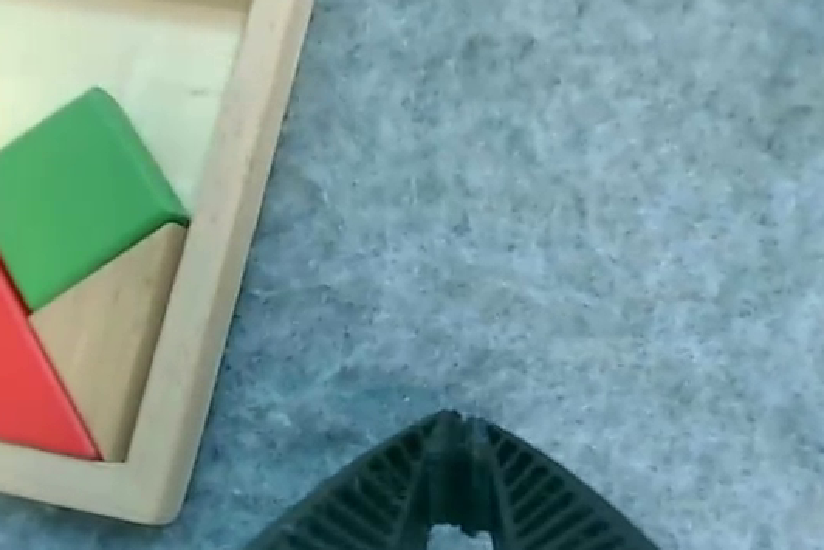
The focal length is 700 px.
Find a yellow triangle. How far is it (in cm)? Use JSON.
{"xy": [96, 330], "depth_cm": 13.9}
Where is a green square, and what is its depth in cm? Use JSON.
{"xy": [79, 188], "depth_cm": 14.2}
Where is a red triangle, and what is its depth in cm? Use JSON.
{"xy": [34, 415], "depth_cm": 13.6}
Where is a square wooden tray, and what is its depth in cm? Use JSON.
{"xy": [189, 33], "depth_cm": 15.8}
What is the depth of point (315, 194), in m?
0.151
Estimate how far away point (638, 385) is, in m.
0.139
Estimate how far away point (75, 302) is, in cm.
14.0
